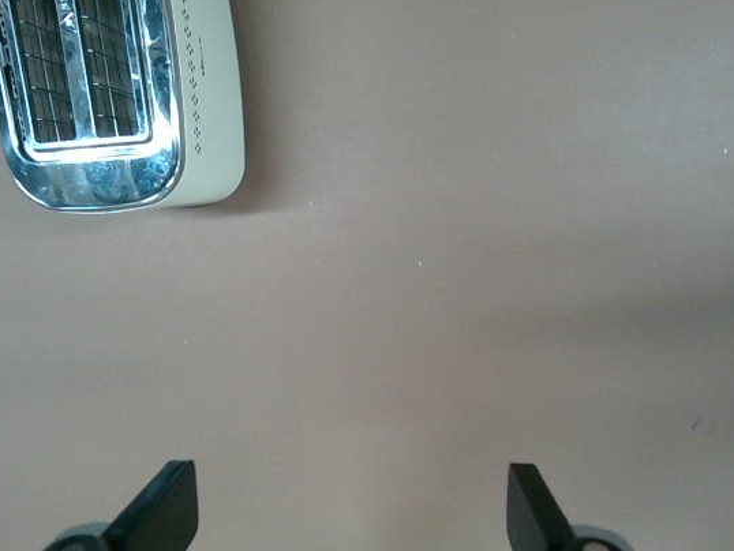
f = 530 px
Operator: Depth reading at point <595, 237> in inches? No need to be exact.
Robot: 22 in
Operator: What's the z-distance of point <404, 475> from the camera in inches? No need to be exact.
Robot: 25 in
Operator: What is the distance between the camera and point <314, 169> in inches? No need to be exact.
Robot: 23 in
Operator: What's the range from the camera to point <109, 438> in inches? No need to be exact.
Robot: 26 in
Operator: Depth estimate for point <628, 246>, please. I need it in inches. No need to be exact.
Robot: 22 in
Operator: Measure how far point <75, 126> and point <314, 169> are from each other. I need it in inches. No need to be exact.
Robot: 9 in
Operator: Nearer to camera: point <363, 270>, or point <75, 126>?
Robot: point <75, 126>
